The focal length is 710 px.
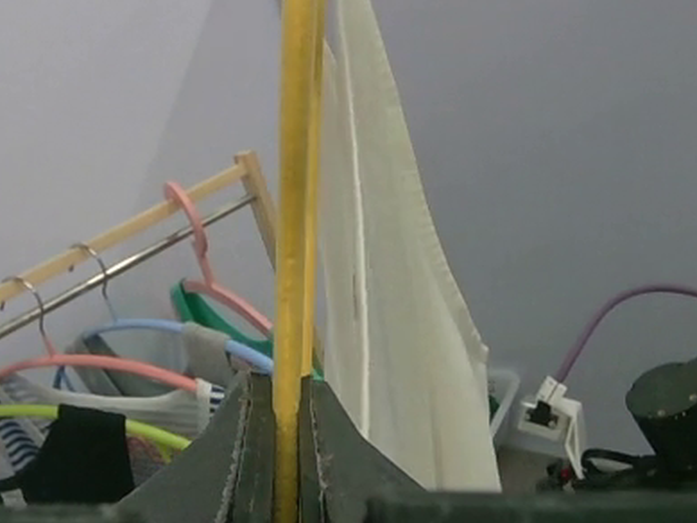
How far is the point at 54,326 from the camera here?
2.118ft

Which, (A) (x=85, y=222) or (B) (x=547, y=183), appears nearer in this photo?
(A) (x=85, y=222)

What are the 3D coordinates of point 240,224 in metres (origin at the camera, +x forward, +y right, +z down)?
(1.033, -0.159, -0.053)

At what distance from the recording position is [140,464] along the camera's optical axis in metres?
0.54

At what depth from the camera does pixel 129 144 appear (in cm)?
88.4

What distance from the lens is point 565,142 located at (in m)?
0.93

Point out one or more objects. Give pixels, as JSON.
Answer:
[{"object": "yellow hanger", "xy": [298, 137]}]

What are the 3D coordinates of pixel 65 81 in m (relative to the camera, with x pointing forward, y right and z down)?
(0.817, -0.334, -0.212)

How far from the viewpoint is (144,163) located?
2.953ft

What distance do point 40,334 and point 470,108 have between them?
0.64 meters

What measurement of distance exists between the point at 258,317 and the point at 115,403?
0.516 ft

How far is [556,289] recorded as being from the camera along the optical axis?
1027 mm

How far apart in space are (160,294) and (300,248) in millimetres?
719

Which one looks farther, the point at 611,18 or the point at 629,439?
the point at 629,439

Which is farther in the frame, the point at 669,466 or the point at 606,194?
the point at 606,194

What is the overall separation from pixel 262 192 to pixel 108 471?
1.124ft

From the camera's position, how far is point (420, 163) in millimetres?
1074

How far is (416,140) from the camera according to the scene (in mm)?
1062
